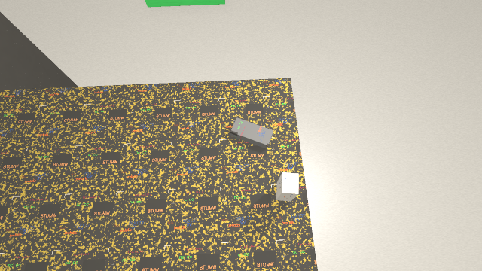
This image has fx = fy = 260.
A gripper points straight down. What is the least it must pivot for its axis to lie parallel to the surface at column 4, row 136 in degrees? 90
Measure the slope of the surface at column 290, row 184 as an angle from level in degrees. 0
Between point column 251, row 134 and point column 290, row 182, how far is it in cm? 25.6
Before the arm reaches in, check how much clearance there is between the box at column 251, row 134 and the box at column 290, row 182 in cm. 13.1
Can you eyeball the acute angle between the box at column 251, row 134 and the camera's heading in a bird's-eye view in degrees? 67
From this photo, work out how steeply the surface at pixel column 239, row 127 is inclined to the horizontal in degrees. 0
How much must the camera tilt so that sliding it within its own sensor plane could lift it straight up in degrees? 67
